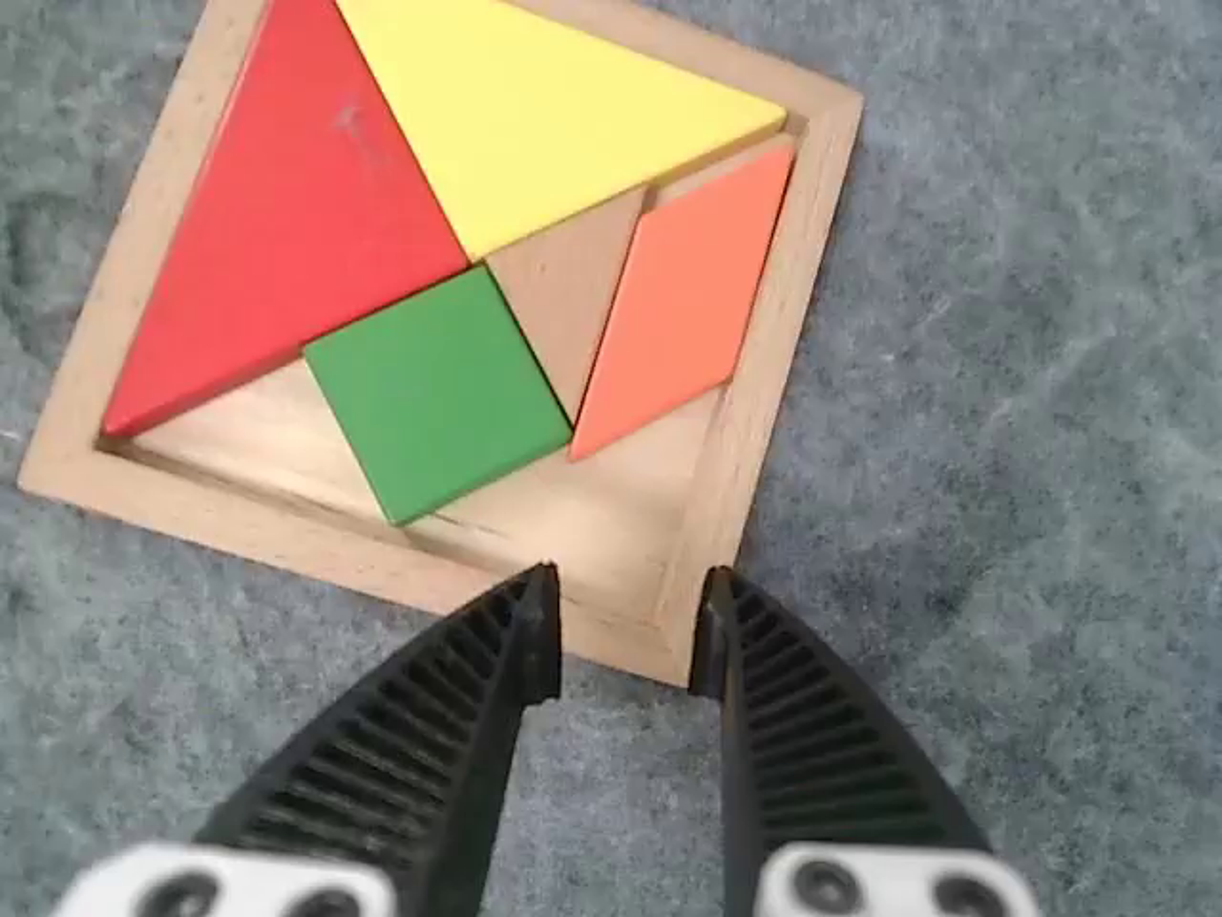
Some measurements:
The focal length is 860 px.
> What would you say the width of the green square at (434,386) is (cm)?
3.7 cm
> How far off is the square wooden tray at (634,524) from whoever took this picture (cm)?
16.5 cm
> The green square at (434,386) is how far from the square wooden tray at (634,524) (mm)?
46 mm
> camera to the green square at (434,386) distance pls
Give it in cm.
16.0 cm
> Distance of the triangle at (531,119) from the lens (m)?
0.167 m
